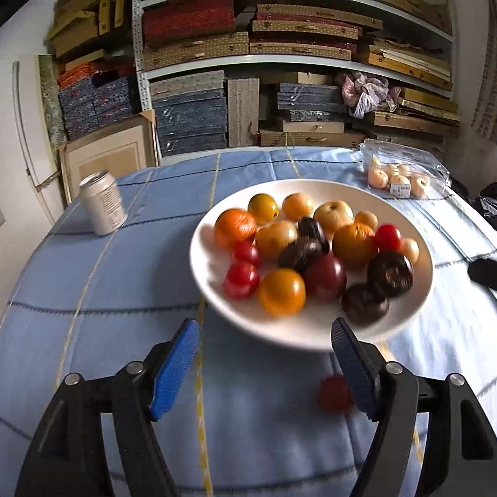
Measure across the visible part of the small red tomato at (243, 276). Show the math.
Physical size ≈ 3.3 cm
Edges: (232, 298), (250, 264)
Apparent size = √((250 - 232)² + (298 - 264)²) = 38 px
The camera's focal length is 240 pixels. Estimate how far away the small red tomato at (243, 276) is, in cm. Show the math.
Depth = focal length · physical size / apparent size = 240 · 3.3 / 38 = 20.8 cm
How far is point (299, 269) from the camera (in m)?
0.197
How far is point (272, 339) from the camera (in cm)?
15.2
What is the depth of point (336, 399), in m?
0.130
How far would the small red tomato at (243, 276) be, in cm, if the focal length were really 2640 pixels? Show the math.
Depth = focal length · physical size / apparent size = 2640 · 3.3 / 38 = 229.3 cm
